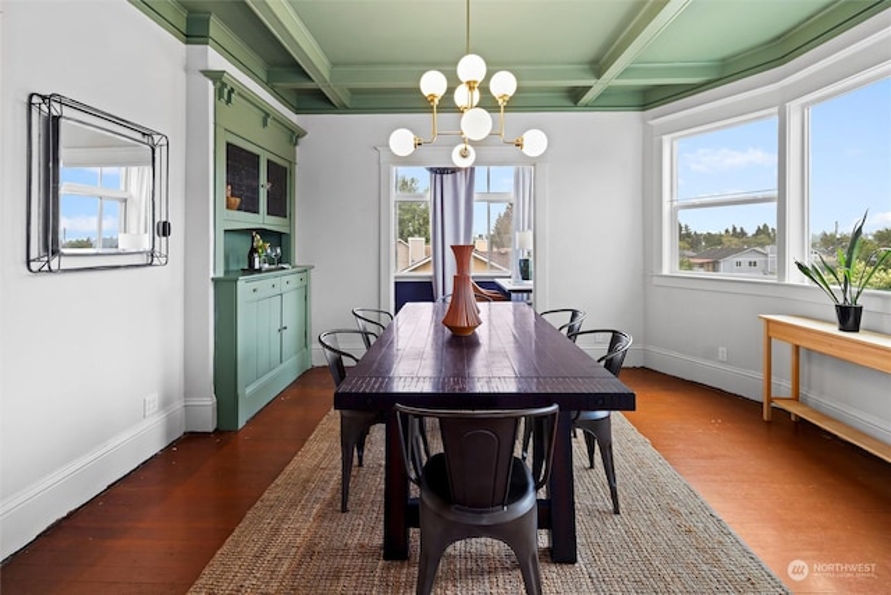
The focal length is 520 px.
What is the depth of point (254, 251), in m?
4.20
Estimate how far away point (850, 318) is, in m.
3.03
